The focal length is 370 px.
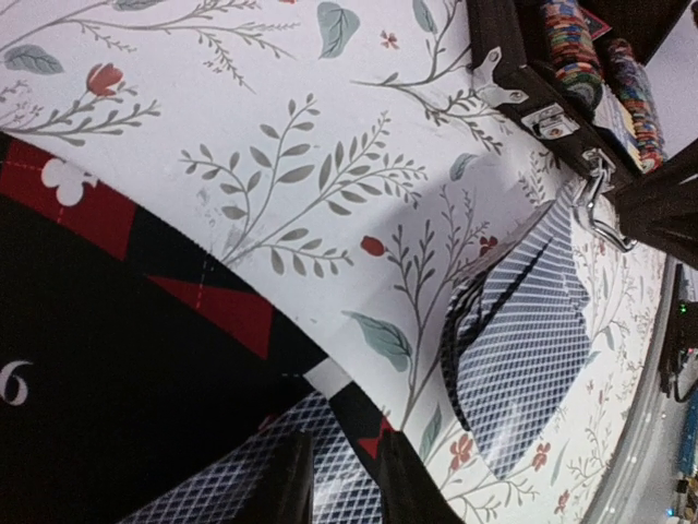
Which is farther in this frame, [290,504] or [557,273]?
[557,273]

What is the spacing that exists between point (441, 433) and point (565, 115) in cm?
16.1

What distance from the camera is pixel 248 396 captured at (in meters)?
0.096

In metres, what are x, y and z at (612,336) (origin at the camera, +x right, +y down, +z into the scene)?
(0.200, 0.060, 0.227)

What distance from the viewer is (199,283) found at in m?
0.093

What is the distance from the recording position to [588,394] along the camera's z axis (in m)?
0.200

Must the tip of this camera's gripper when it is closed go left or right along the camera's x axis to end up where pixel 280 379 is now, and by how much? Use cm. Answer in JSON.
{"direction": "left", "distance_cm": 1.9}

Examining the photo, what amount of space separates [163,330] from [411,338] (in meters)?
0.083

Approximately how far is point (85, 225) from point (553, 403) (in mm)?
168

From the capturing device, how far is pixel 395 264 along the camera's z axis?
0.423 feet

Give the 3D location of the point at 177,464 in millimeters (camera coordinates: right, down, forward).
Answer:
(-46, 56, 83)

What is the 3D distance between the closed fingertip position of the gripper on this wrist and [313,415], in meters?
0.014

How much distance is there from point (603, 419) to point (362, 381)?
0.742 ft

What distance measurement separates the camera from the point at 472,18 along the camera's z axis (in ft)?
0.578

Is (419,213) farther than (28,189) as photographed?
Yes

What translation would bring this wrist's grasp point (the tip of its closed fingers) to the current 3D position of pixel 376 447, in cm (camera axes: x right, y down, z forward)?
(1.0, 1.2, 2.0)

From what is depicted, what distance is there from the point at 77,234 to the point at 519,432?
0.496ft

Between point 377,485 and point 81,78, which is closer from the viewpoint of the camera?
point 81,78

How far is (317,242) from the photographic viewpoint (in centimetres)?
11.5

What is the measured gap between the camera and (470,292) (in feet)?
0.347

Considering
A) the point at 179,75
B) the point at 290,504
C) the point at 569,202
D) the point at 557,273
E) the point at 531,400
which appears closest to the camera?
the point at 290,504

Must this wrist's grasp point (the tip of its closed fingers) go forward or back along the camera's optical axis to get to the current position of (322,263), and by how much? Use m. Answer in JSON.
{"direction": "forward", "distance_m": 0.021}

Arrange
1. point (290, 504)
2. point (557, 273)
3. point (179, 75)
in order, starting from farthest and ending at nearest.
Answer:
point (557, 273)
point (179, 75)
point (290, 504)

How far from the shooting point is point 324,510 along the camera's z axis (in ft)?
0.320

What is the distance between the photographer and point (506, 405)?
4.38 inches

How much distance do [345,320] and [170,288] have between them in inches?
2.13

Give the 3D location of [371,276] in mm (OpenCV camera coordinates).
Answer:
(8, 6, 123)
